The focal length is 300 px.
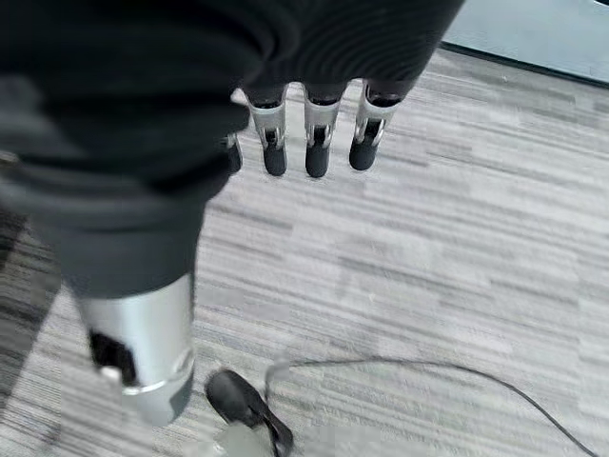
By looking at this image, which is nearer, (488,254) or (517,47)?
(488,254)

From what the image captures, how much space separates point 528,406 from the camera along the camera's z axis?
0.54 m

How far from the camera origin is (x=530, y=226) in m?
0.64

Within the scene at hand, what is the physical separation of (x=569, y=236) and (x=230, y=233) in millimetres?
711

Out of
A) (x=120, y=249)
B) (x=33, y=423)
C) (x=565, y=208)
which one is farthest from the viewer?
(x=565, y=208)

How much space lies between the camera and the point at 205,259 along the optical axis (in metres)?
0.60

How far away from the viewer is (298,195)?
0.65 metres

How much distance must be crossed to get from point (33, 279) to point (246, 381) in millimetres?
471

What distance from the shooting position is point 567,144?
69.2 cm

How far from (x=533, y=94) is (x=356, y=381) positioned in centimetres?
78.9

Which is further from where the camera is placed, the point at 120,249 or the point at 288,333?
the point at 288,333

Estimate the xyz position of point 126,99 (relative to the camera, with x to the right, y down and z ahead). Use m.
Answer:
(-0.027, -0.024, 0.050)

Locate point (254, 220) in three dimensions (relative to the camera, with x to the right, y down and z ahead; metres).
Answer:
(-0.076, -0.047, 0.630)

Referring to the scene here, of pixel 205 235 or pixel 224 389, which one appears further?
pixel 205 235

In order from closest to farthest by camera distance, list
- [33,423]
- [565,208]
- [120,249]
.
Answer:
[120,249]
[33,423]
[565,208]

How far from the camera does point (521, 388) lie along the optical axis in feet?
1.79

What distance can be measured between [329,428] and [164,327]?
1.810 ft

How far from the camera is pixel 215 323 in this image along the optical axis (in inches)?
22.56

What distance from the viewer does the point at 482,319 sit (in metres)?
0.58

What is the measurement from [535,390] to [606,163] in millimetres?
550

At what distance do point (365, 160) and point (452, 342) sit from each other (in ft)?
1.74

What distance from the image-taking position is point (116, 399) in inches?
21.16

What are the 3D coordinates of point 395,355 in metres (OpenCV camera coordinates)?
(0.196, 0.210, 0.562)
